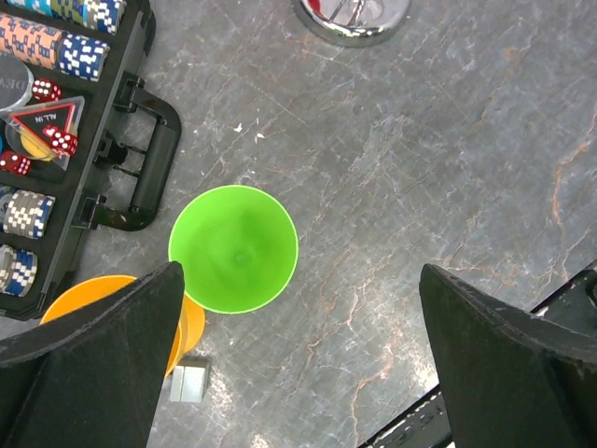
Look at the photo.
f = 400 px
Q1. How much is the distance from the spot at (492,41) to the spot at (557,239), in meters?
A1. Close to 0.257 m.

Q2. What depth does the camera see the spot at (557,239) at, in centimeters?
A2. Roughly 46.4 cm from the viewpoint.

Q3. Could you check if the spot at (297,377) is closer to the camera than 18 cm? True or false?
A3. false

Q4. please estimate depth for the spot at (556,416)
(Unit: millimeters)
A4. Approximately 67 mm.

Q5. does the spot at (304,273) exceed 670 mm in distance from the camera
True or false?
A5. false

